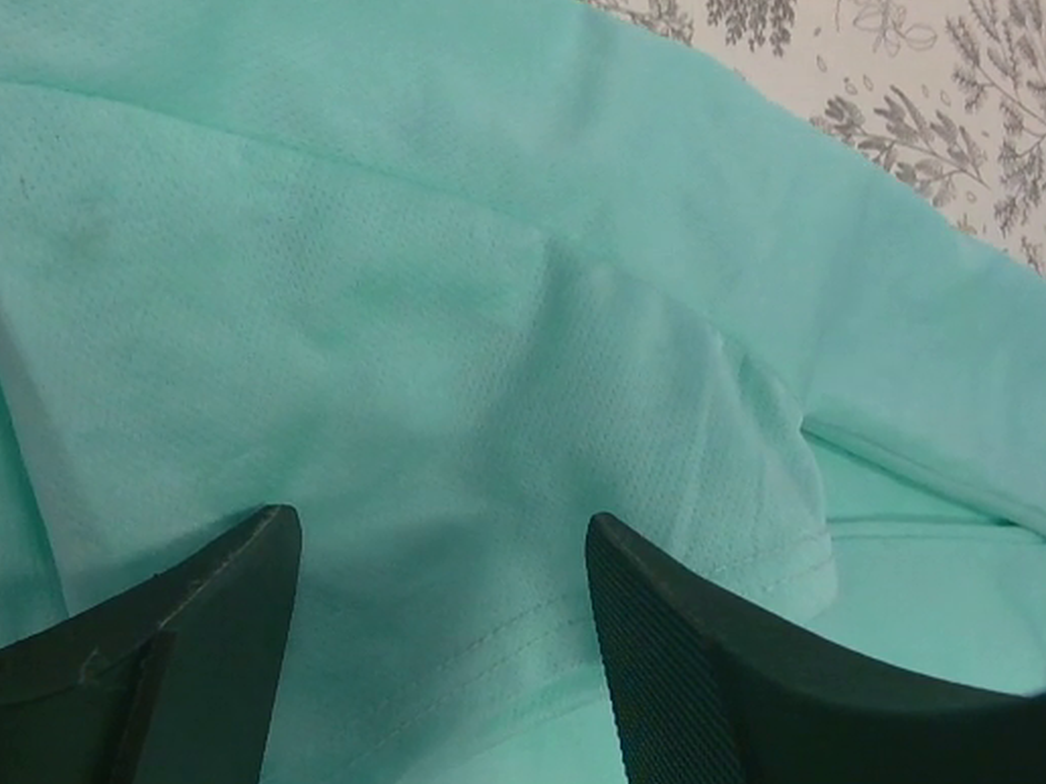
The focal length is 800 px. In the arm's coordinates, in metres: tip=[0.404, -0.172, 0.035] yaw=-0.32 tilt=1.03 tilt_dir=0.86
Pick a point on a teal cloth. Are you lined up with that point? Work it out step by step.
Teal cloth: pixel (199, 231)
Spot straight below the gripper: (382, 521)
Gap right in the picture ≈ -0.038 m
Gap up in the picture ≈ 0.056 m
Picture right, in the arm's axes = (cos(yaw), sin(yaw)) = (cos(-0.32), sin(-0.32)) = (0.949, -0.315)
Picture up, in the arm's axes = (-sin(yaw), cos(yaw)) = (0.315, 0.949)
Move = gap right × picture right + gap up × picture up = -0.038 × (0.949, -0.315) + 0.056 × (0.315, 0.949) = (-0.018, 0.065) m
Target = tip + move = (0.404, -0.172) + (-0.018, 0.065) = (0.386, -0.107) m
Length of the move = √((-0.018)² + 0.065²) = 0.067 m
Lined up (within 0.02 m)? 0.067 ≥ 0.02, so no
